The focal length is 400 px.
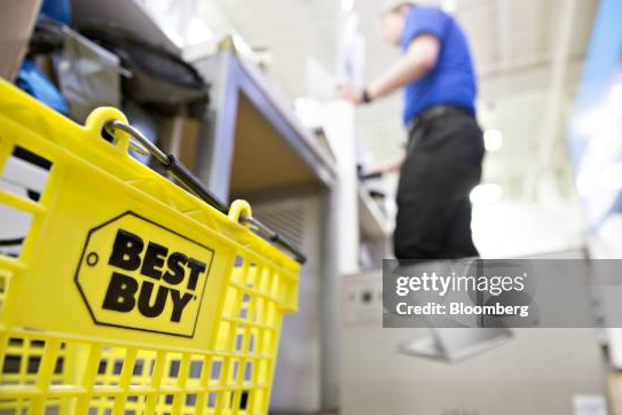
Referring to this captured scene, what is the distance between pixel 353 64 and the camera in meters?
2.20

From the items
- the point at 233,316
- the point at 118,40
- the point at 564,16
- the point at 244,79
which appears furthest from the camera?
the point at 564,16

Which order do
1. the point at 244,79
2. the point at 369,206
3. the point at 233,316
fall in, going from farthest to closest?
the point at 369,206, the point at 244,79, the point at 233,316

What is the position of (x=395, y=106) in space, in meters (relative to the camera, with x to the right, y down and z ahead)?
(1.01, -1.20, 4.80)

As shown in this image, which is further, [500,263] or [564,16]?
[564,16]

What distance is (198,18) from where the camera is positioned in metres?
3.54

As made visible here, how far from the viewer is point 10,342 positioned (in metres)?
0.70

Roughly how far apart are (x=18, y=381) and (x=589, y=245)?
15.4 ft

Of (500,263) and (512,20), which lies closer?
(500,263)

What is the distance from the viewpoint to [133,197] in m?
0.33

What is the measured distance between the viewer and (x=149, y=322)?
0.36m

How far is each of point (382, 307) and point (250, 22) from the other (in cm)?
317

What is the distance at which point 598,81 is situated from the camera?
3.04 meters

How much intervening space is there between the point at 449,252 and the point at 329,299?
1.99 ft

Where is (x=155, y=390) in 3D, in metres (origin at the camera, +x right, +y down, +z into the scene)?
(-0.13, 0.15, 0.34)

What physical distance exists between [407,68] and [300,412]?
1.23 m

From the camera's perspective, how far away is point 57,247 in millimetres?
278

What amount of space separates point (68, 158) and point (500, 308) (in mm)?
1000

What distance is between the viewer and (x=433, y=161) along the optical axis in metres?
1.14

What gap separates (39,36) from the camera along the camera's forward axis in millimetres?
734

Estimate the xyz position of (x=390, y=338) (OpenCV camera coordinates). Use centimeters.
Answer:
(26, 43, 130)

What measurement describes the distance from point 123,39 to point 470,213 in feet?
3.22

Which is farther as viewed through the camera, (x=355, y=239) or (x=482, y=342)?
(x=355, y=239)
